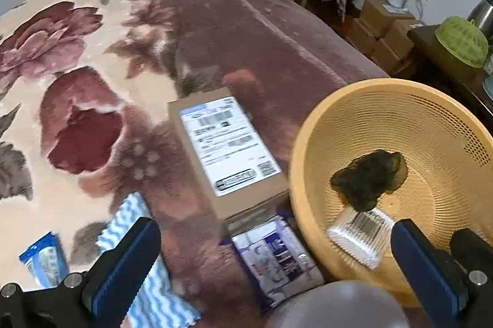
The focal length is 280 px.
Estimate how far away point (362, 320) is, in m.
0.156
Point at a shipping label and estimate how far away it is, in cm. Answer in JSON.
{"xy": [230, 149], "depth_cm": 31.0}
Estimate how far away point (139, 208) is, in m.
0.293
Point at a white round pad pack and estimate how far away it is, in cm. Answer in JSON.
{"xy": [337, 327], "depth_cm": 15.3}
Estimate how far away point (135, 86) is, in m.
0.420
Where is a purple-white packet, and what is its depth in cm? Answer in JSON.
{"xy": [277, 258], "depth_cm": 29.3}
